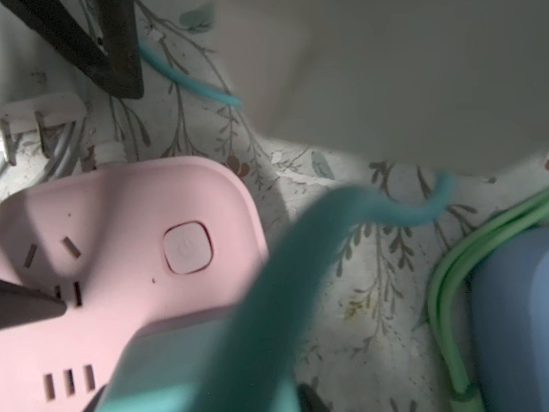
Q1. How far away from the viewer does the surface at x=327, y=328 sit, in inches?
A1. Looks like 5.8 inches.

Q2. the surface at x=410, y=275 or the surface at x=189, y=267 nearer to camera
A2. The surface at x=189, y=267 is in front.

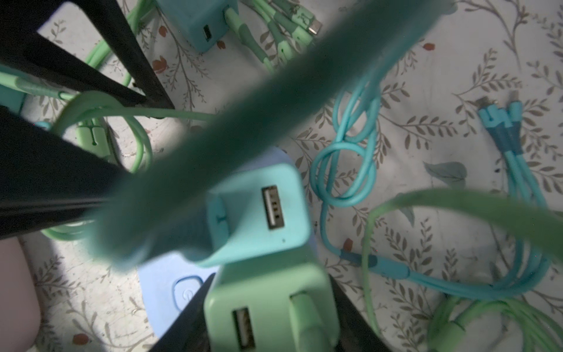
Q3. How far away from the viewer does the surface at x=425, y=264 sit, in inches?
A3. Looks like 5.4 inches.

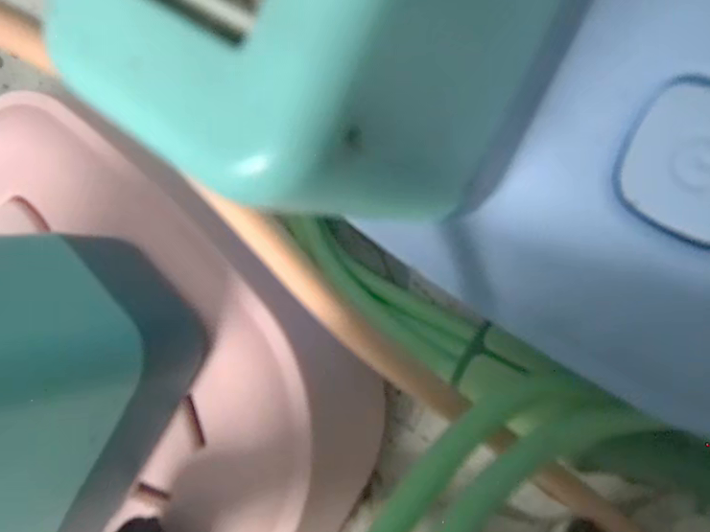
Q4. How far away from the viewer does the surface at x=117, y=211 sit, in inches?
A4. Looks like 4.2 inches.

